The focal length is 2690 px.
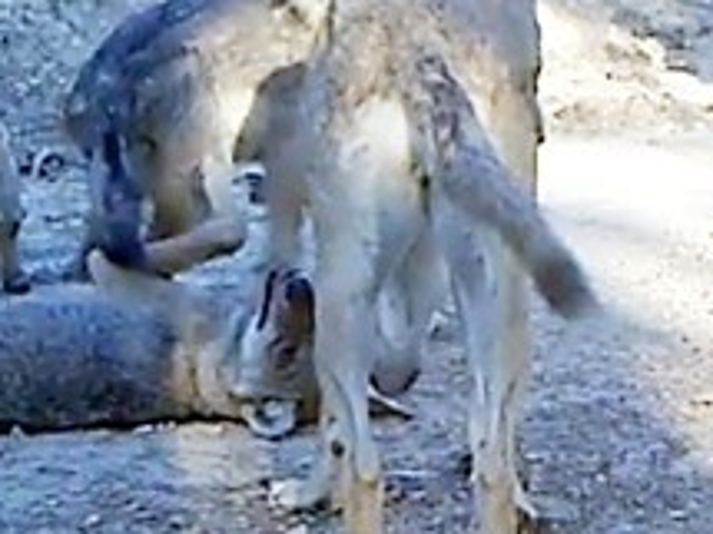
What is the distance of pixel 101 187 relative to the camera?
31.8 ft

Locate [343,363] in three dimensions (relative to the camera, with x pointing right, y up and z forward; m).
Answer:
(-0.03, -0.22, 6.12)

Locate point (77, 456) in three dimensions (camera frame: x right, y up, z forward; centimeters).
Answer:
(-83, -56, 801)

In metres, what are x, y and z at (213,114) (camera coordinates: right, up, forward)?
(-0.52, 0.56, 9.78)

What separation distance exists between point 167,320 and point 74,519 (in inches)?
61.1

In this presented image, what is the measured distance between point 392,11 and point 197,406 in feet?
8.09

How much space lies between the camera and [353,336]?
6.11 meters

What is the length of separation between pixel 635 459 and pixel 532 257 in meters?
2.25

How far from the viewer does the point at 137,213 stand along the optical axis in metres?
9.62

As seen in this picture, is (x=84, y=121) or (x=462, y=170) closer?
(x=462, y=170)

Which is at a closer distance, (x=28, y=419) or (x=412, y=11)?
(x=412, y=11)

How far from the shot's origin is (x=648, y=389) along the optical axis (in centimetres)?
867

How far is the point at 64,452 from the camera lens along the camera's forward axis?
806 centimetres

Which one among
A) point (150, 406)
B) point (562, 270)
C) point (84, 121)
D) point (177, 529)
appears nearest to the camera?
point (562, 270)

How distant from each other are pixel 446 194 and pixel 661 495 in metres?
1.85

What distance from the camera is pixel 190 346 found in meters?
8.58

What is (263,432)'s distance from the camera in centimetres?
835

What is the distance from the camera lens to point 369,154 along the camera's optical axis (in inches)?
241

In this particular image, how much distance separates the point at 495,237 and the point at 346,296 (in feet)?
1.28

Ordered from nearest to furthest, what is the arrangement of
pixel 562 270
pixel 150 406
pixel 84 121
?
pixel 562 270, pixel 150 406, pixel 84 121

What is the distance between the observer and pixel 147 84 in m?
9.87

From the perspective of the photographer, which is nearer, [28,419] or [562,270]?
[562,270]

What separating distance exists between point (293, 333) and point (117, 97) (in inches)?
72.8
